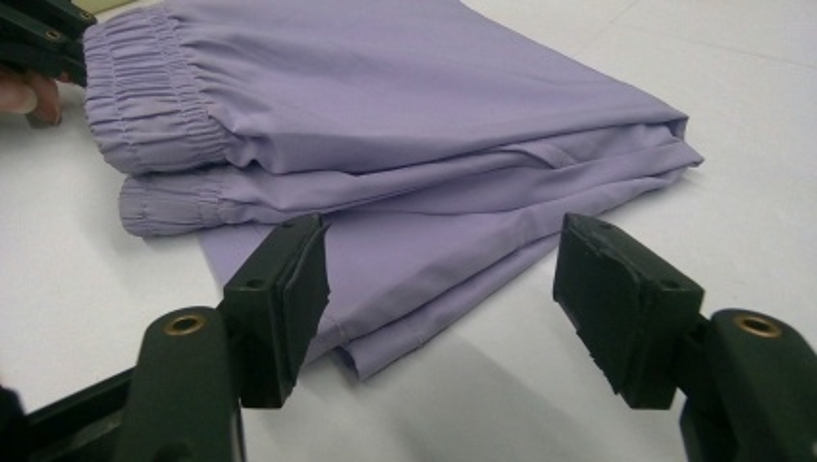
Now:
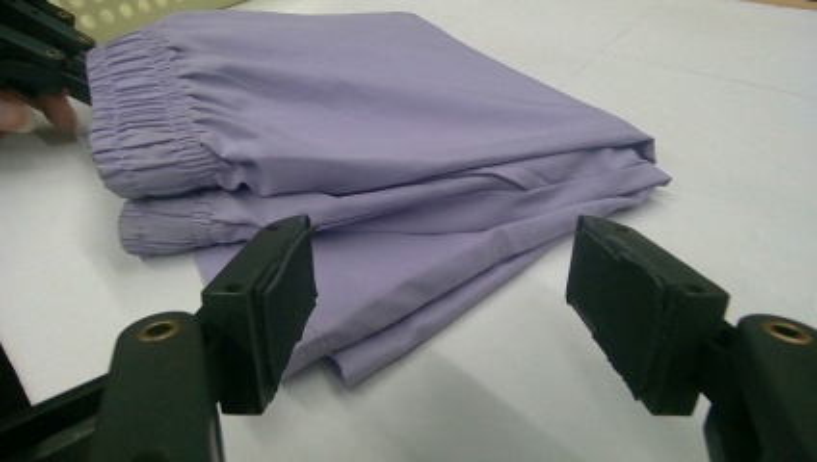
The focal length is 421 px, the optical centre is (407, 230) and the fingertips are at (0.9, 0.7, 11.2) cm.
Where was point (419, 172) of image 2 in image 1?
[444, 149]
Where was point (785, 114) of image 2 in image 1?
[806, 89]
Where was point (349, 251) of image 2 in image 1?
[368, 232]
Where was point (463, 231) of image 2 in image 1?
[487, 212]
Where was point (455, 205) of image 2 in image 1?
[479, 183]
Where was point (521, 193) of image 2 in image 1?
[548, 171]
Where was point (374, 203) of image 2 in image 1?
[395, 182]
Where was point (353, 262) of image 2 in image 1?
[372, 245]
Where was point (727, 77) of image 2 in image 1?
[744, 50]
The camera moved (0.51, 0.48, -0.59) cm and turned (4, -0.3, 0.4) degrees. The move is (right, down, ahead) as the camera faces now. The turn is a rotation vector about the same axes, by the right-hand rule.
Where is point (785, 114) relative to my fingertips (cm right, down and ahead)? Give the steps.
In image 1: (806, 89)
Lens distortion: small, but there's too little parallax to triangulate reliably
Depth ≈ 22.3 cm
Right of the camera ≈ 20.2 cm
Down from the camera ≈ -6.2 cm
From the fingertips = (right, down, depth) - fingertips = (20.2, -6.2, 22.3) - (0.9, 0.7, 11.2) = (19.3, -6.9, 11.1) cm
Between the fingers? no
